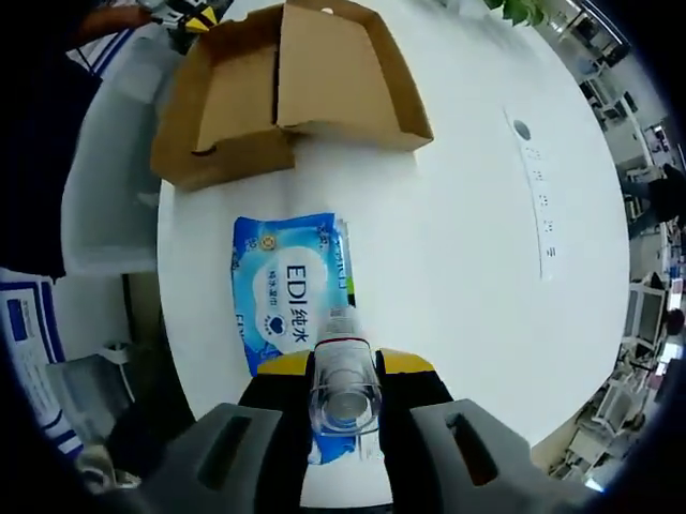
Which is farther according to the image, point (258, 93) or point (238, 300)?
point (258, 93)

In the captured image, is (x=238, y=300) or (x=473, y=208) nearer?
(x=238, y=300)

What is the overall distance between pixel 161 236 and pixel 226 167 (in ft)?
0.517

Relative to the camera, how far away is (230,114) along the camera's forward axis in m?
0.254

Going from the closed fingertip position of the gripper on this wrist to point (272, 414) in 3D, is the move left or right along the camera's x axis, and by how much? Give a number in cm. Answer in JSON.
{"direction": "left", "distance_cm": 3.3}

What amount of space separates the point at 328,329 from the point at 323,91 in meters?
0.222

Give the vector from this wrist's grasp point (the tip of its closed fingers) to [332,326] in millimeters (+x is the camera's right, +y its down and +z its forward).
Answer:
(-18, -11, 5)

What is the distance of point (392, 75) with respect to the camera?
0.237 metres

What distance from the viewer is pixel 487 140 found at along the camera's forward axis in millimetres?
255

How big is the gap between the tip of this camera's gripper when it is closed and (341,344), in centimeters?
2.6

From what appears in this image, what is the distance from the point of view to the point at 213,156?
182 millimetres

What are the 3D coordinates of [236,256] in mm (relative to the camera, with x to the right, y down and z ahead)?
(-108, 3, 209)

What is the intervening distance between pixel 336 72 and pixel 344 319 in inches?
10.25

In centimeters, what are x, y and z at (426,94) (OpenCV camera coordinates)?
(12.1, -23.6, 25.8)

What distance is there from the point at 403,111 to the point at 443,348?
0.299m

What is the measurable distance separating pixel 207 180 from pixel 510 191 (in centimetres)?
40.8

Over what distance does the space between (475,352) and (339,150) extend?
0.313 m

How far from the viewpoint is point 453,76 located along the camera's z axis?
26.1cm

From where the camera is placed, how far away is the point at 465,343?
0.242m

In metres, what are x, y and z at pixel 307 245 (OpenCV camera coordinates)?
(-0.035, -0.007, 0.210)

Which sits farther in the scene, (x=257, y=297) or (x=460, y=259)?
(x=460, y=259)

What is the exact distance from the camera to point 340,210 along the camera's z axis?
249mm

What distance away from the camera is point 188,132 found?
0.724 ft

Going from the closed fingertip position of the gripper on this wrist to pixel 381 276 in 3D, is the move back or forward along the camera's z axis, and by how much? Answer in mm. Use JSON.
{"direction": "forward", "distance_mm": 118}

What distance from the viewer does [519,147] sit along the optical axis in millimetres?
255
